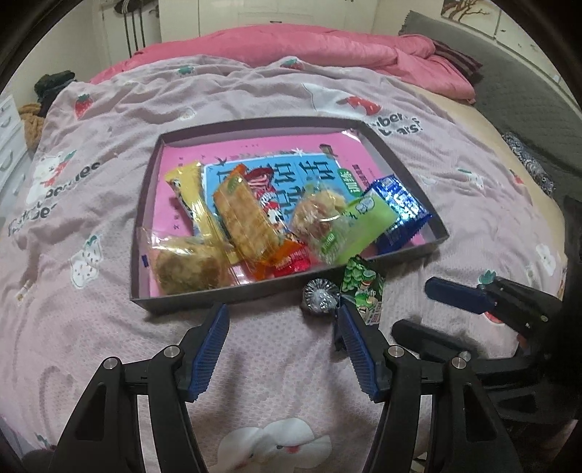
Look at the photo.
Input: Is distance camera to the spot at pixel [227, 130] smaller than 20 cm?
[A] Yes
[B] No
Output: B
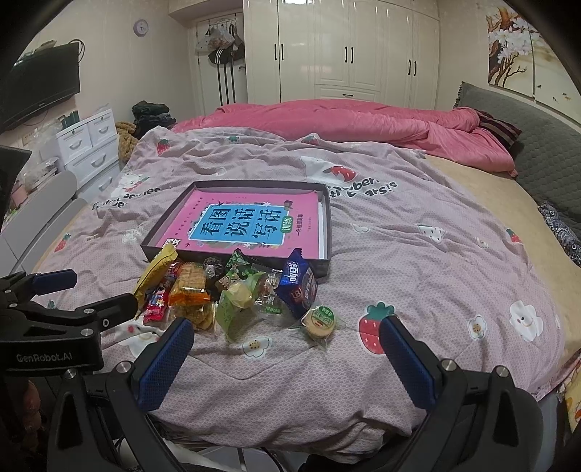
Input: Is distance camera to the spot at pixel [161, 291] smaller than 10 cm?
[A] No
[B] Yes
Output: A
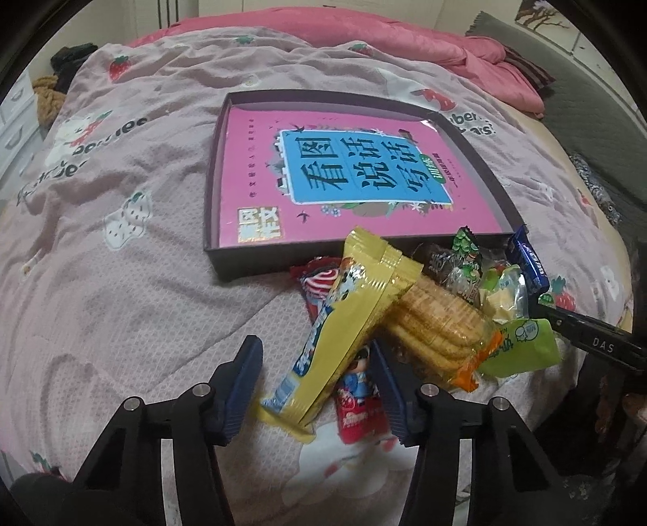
Input: Is distance camera to the spot at pixel [330, 361] smaller than 16 cm?
[A] No
[B] Yes
Output: B
